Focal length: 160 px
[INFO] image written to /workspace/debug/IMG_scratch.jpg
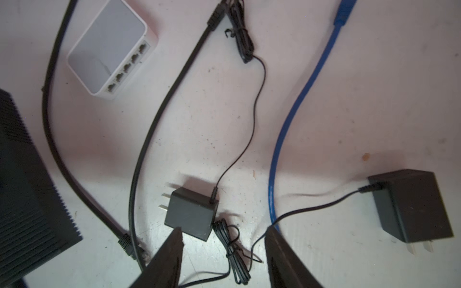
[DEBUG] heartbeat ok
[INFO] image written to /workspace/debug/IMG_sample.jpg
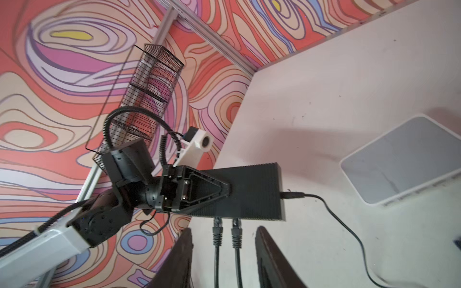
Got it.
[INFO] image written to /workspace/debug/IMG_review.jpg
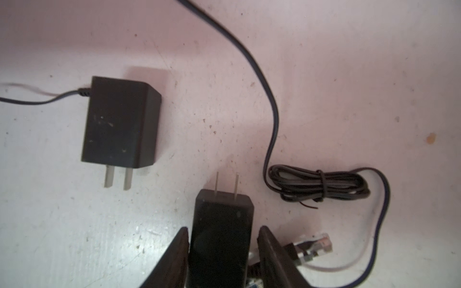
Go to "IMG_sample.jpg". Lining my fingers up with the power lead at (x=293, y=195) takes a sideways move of 9.4 centimeters right.
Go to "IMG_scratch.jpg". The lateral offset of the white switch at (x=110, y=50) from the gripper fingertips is 12.9 centimeters left.
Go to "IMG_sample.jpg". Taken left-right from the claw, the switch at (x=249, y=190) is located 4.0 centimeters right.
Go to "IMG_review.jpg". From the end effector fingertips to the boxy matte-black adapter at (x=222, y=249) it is 0.7 centimeters.
